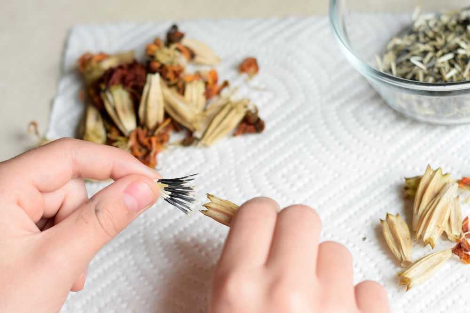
Next, the distance between the dried marigold flower head at column 121, row 78 and the point at column 69, row 22. [millimetres] Number only.
=> 71
Compute the norm of the vector from the point at column 10, row 107 to the dried seed head at column 101, row 64. [millimetres] Number only.
=> 52
i need the depth for the dried seed head at column 101, row 64
[millimetres] Number only.
=> 417
Give the depth of the point at column 152, row 246 relative to the camera. [millimetres] Number only.
=> 366
The point at column 368, row 159 or the point at column 69, row 22, which one's closer?
=> point at column 368, row 159
